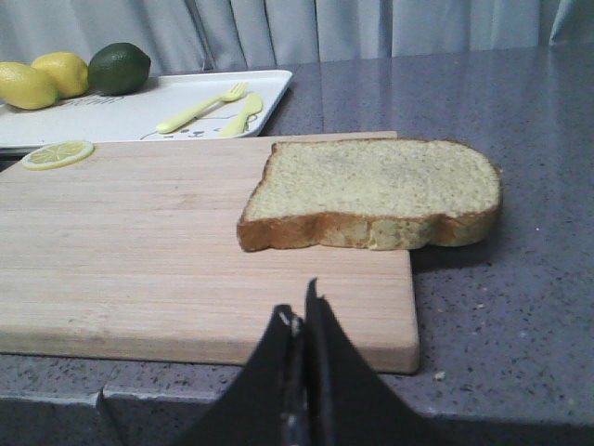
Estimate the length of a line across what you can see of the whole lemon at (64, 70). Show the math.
Actual size ≈ 5.2 cm
Endpoints: (54, 81), (79, 56)
Apparent size = √((79 - 54)² + (81 - 56)²) = 35 px
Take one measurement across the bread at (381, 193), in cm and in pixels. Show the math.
Actual size ≈ 13.7 cm
Endpoints: (251, 195), (501, 193)
Apparent size = √((501 - 251)² + (195 - 193)²) = 250 px
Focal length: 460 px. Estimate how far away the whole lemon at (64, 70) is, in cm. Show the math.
Distance = focal length · actual size / apparent size = 460 · 5.2 / 35 = 68.3 cm
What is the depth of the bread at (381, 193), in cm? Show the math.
Distance = focal length · actual size / apparent size = 460 · 13.7 / 250 = 25.2 cm
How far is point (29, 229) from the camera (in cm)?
29.4
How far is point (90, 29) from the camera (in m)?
0.762
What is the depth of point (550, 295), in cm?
21.8
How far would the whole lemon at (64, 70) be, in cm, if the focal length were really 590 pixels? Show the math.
Distance = focal length · actual size / apparent size = 590 · 5.2 / 35 = 87.7 cm
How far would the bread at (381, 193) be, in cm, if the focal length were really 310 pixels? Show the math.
Distance = focal length · actual size / apparent size = 310 · 13.7 / 250 = 17.0 cm
